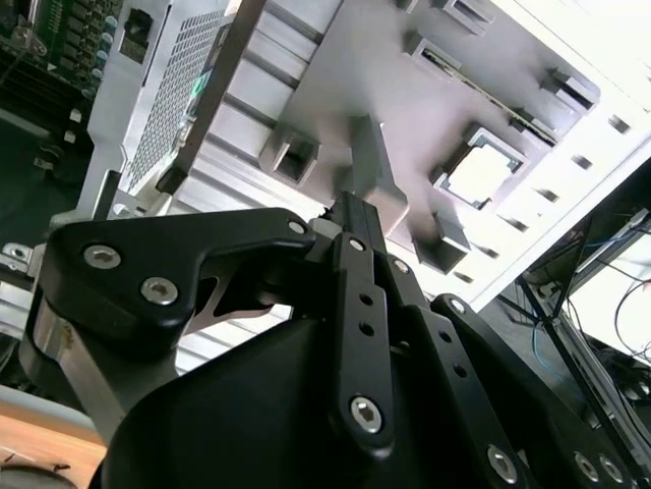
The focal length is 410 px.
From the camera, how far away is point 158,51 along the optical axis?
16.8 cm

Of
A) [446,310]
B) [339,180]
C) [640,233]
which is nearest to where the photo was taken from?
[446,310]

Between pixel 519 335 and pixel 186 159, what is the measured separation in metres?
1.646

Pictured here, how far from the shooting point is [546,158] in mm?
363

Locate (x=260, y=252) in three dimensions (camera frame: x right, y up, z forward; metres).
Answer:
(-0.016, -0.002, 0.101)

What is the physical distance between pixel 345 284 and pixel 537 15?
31.1cm

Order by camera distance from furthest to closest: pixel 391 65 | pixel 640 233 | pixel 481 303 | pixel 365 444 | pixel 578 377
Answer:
pixel 640 233 > pixel 578 377 > pixel 481 303 > pixel 391 65 > pixel 365 444

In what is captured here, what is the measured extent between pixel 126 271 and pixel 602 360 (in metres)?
2.011

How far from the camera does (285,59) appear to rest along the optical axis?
323 mm

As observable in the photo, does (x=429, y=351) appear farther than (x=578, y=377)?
No

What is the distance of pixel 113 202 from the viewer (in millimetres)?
222

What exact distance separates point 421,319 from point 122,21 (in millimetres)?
162

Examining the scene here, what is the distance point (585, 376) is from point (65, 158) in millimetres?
1174

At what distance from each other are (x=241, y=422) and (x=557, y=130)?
374 millimetres

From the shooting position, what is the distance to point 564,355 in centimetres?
104.4

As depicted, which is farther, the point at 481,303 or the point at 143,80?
the point at 481,303

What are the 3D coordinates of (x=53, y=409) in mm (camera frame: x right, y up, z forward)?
(-578, -356, 853)

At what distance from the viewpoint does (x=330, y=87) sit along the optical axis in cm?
32.9

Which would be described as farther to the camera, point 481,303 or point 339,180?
point 481,303

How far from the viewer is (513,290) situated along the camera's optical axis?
139.7cm

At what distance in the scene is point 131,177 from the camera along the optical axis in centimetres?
23.5

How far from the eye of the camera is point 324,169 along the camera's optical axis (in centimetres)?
37.0

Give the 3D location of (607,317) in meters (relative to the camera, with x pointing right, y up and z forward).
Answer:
(1.002, -0.264, 1.408)
